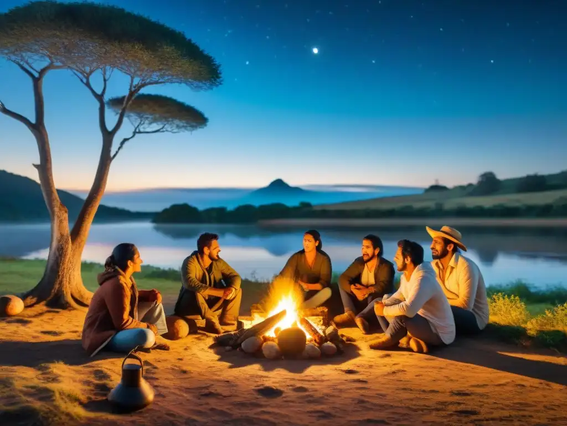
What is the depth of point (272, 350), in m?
5.480
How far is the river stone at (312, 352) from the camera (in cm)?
552.7
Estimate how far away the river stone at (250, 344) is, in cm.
563.9
